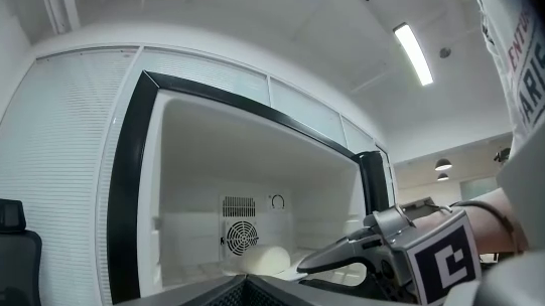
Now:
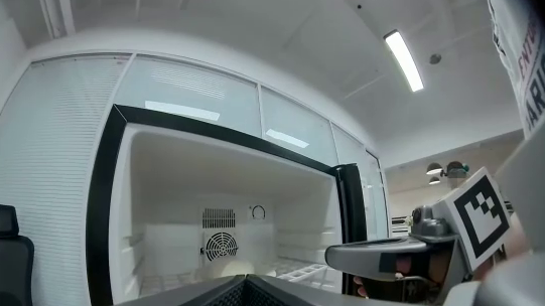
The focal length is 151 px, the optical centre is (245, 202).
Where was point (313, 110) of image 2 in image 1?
[323, 102]
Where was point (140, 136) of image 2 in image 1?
[172, 104]
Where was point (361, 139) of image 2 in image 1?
[370, 133]
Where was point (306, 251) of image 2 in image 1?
[328, 240]
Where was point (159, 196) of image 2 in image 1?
[178, 183]
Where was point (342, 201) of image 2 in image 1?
[366, 189]
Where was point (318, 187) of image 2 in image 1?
[342, 174]
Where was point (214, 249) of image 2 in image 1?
[235, 238]
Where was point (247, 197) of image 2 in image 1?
[266, 186]
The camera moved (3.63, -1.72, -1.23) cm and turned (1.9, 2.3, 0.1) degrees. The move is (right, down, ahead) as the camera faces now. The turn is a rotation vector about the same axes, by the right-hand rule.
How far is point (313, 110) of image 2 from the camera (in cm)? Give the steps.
Same point in image 1: (323, 102)
Lens distortion: too large to triangulate
Depth by eye ~ 150.8 cm
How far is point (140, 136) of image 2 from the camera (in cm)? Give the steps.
Same point in image 1: (172, 104)
Lens distortion: too large to triangulate
Depth by eye ~ 12.4 cm
